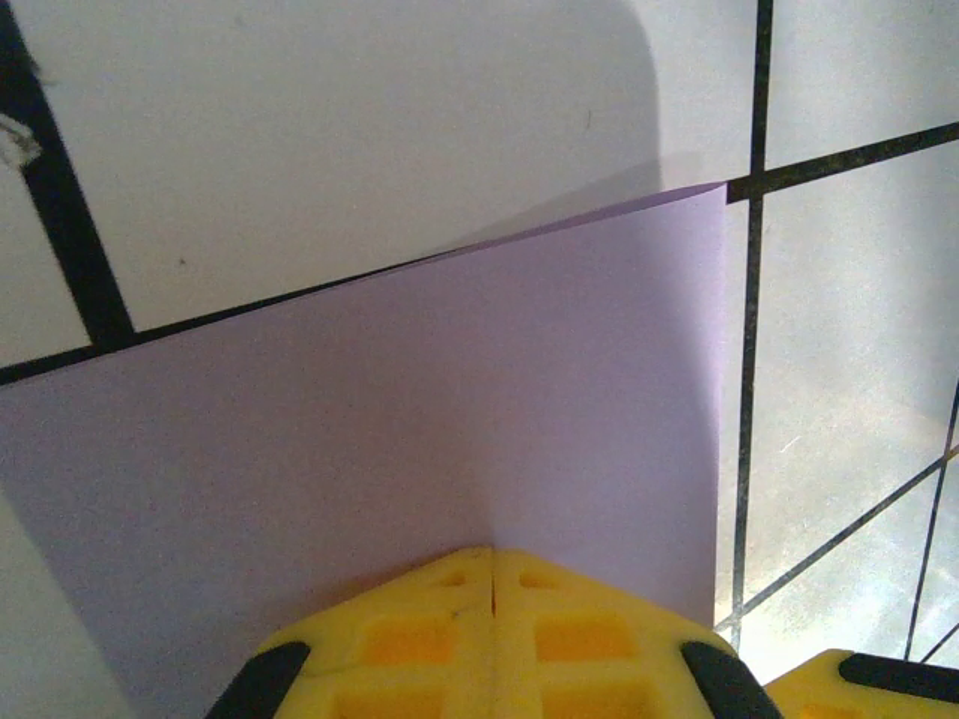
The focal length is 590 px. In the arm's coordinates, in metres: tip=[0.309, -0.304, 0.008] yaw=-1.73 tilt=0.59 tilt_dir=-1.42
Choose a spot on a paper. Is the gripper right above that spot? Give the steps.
Paper: at (221, 478)
Going straight down, the gripper lands at: (483, 577)
Offset right in the image ~ -0.036 m
Offset up in the image ~ 0.028 m
Image right, in the arm's axes = (cos(yaw), sin(yaw)) = (cos(-1.73), sin(-1.73)) = (-0.159, -0.987)
Image up, in the arm's axes = (-sin(yaw), cos(yaw)) = (0.987, -0.159)
Move = offset right * image right + offset up * image up = -0.036 * (-0.159, -0.987) + 0.028 * (0.987, -0.159) = (0.033, 0.031) m
Target = tip + move = (0.309, -0.304) + (0.033, 0.031) = (0.342, -0.273) m
Length of the move = sqrt(0.033**2 + 0.031**2) = 0.045 m
Lined up (within 0.02 m)? 0.045 >= 0.02, so no
